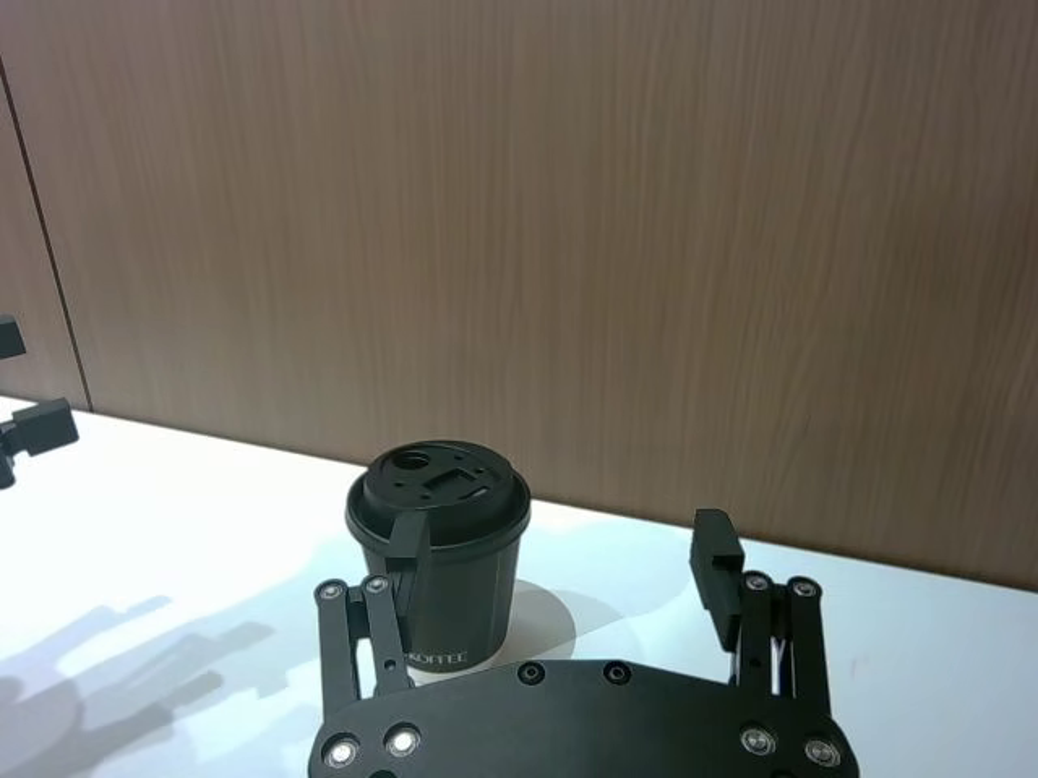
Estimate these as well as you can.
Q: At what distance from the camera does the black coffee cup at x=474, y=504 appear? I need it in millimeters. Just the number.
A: 285
